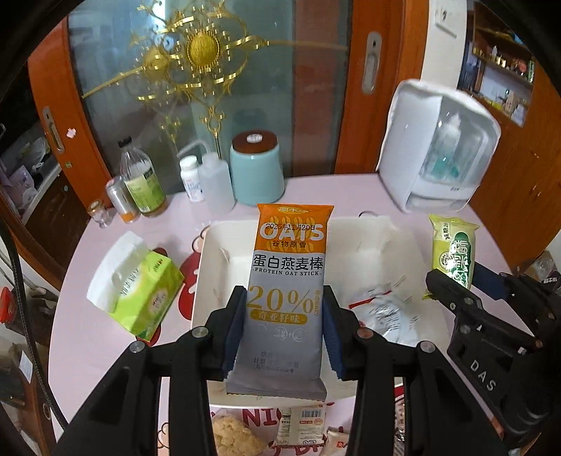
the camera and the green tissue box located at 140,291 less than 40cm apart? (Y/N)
Y.
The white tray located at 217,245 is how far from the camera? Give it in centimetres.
33.1cm.
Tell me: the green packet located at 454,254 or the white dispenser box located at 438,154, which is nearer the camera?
The green packet.
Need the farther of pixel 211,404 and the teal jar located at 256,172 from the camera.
The teal jar located at 256,172.
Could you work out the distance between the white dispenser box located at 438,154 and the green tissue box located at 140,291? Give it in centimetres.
59.3cm.
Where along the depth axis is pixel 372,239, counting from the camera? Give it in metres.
0.356m.
